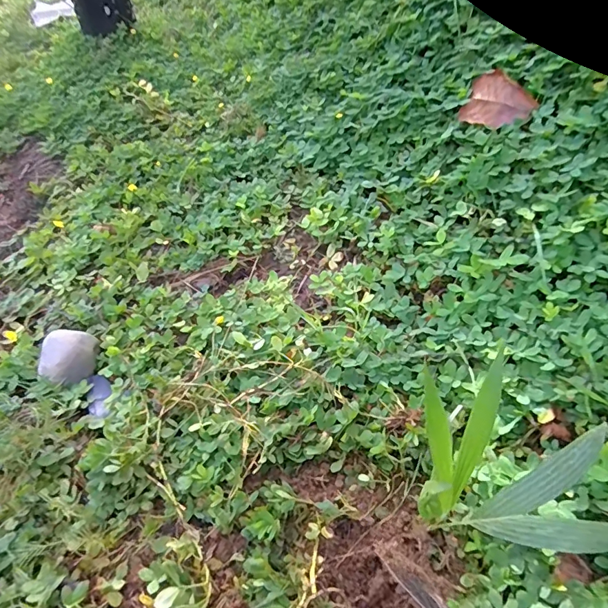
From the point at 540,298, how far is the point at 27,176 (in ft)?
4.11

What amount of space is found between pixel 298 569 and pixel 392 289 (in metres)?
0.44

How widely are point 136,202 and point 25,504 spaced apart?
64.0 centimetres

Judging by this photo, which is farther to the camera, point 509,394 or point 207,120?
point 207,120

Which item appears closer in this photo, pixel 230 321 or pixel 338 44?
pixel 230 321

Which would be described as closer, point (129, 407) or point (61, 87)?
point (129, 407)

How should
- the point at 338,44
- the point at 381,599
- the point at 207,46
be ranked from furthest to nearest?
the point at 207,46, the point at 338,44, the point at 381,599

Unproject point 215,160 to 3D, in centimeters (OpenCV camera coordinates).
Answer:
(-21.3, -34.4, 101.4)

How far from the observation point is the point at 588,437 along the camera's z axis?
1.225ft

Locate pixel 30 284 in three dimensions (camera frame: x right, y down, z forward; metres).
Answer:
(-0.528, -0.038, 0.815)

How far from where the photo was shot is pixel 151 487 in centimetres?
53.4

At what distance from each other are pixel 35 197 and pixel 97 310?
1.647 ft

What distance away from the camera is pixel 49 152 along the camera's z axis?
1.15m

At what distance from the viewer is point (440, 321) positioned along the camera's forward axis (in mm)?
641

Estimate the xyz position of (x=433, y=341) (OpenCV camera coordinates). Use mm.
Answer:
(193, 56, 625)

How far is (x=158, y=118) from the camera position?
1.22 m

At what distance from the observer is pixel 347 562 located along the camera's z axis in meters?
0.49

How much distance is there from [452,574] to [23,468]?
0.55 metres

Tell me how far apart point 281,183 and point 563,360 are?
660 millimetres

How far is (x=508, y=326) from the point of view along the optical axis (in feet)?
1.96

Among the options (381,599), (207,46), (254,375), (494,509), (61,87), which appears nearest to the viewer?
(494,509)

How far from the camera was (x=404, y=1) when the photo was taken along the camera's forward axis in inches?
39.89

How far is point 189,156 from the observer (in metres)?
1.06
